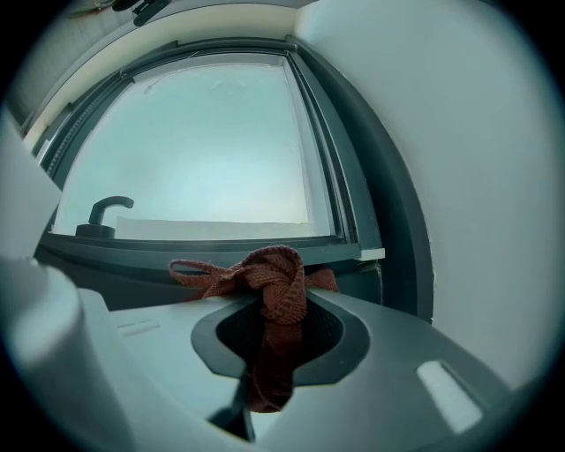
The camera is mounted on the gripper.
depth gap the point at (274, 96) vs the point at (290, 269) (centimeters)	21.0
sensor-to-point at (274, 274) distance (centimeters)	8.4
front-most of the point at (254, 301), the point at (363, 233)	point at (254, 301)
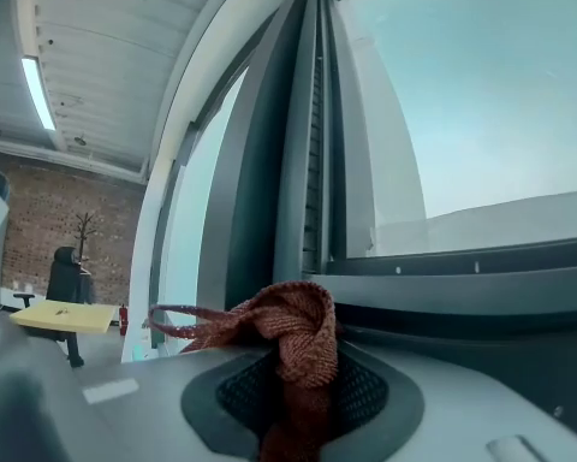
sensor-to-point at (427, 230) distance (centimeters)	12.6
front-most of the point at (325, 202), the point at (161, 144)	point at (325, 202)
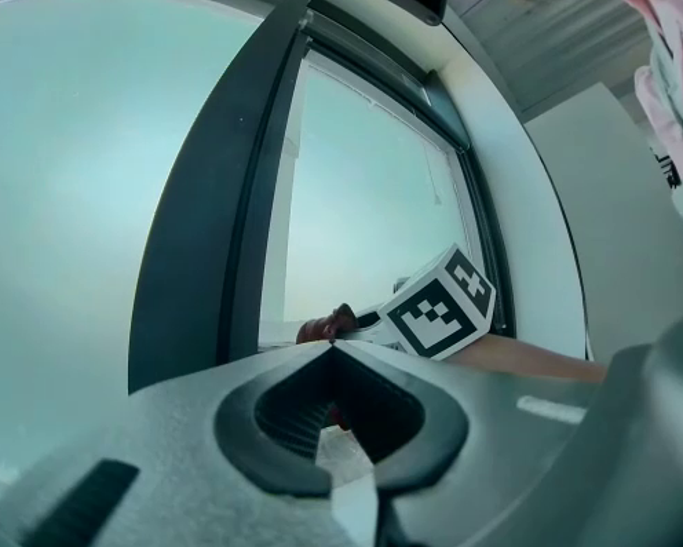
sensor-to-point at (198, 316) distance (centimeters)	15.8
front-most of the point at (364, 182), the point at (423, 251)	point at (364, 182)
